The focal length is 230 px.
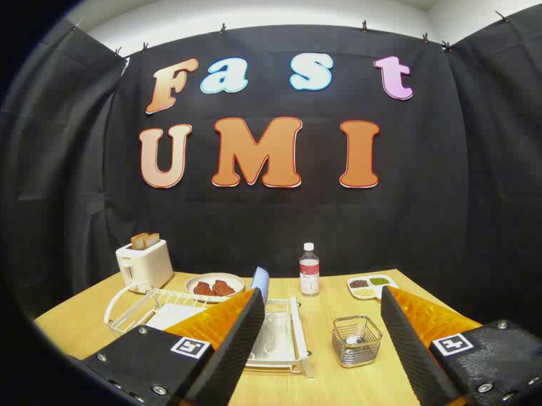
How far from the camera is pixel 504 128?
48.2 centimetres

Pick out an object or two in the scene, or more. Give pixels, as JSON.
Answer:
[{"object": "worktop", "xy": [314, 398]}]

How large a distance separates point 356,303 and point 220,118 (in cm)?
89.7

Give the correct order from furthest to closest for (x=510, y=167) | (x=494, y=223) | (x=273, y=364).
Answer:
(x=494, y=223) > (x=510, y=167) > (x=273, y=364)

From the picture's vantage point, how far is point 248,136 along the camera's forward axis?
857 millimetres

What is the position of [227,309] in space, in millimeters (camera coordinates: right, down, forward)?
(-28, 69, 119)

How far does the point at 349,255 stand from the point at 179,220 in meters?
0.713

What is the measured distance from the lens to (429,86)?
72.9 centimetres

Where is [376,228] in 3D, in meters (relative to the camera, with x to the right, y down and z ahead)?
(0.410, 0.121, 0.839)

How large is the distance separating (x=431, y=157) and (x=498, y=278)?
657 millimetres

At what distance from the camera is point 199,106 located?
34.59 inches

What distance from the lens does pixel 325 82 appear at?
2.667ft

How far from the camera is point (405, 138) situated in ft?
2.599

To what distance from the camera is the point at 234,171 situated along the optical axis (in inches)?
34.43

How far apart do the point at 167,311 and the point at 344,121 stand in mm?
953

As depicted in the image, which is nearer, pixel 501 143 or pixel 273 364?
pixel 273 364

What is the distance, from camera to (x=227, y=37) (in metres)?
0.843

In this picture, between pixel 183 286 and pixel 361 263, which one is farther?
pixel 361 263
